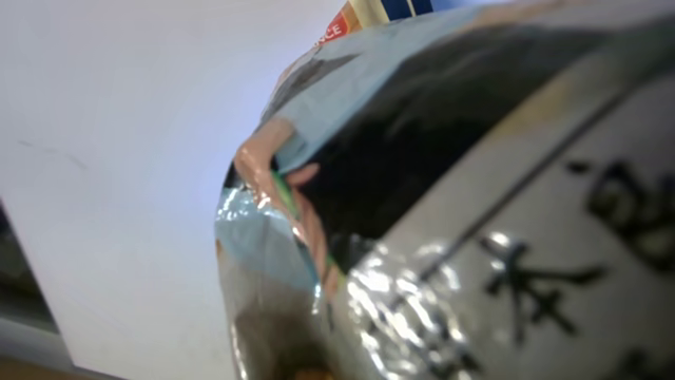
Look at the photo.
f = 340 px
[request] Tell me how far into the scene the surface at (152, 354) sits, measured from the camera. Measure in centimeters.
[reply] Around 51 cm.
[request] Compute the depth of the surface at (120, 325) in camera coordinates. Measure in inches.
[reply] That's 17 in.
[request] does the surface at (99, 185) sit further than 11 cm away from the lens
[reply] Yep
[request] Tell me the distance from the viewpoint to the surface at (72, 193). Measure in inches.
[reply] Somewhere near 10 in.
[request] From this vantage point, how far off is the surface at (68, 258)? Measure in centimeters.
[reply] The camera is 32 cm from the surface at (68, 258).
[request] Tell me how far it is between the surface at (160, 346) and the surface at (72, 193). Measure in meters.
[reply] The distance is about 0.32 m.
